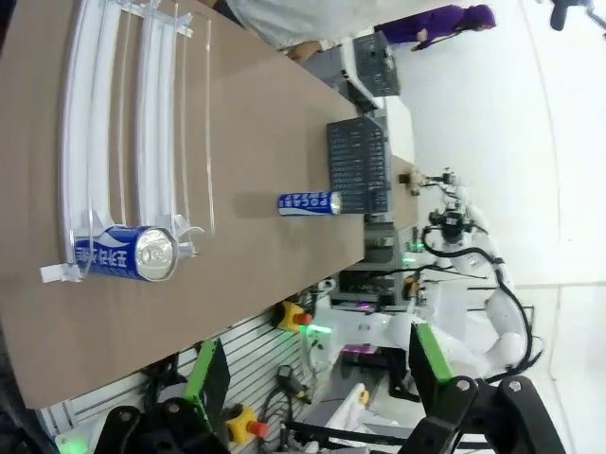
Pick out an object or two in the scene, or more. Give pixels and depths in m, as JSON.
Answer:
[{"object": "can", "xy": [310, 202], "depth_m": 0.720}, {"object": "dispenser rails", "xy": [124, 124], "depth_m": 0.390}]

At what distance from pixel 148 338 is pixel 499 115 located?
15.292 ft

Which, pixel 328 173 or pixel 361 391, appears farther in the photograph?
pixel 361 391

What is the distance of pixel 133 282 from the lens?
0.417 meters

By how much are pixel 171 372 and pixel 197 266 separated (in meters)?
0.235

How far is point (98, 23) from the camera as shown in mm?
321

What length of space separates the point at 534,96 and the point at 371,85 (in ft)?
11.798

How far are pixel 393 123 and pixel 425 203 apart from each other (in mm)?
1654

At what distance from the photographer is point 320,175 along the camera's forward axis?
95.1 cm

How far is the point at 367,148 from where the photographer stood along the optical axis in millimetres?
907

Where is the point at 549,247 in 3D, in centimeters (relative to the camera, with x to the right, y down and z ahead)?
(307.6, 3.3, 364.8)

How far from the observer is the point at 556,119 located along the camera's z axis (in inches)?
133.82

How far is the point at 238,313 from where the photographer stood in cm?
62.2

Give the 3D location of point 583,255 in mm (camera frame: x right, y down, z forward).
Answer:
(3530, 143, 3415)

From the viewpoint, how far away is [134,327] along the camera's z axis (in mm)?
414

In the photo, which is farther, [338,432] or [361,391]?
[361,391]

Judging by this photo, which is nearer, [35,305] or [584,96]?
[35,305]

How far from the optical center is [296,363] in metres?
1.107
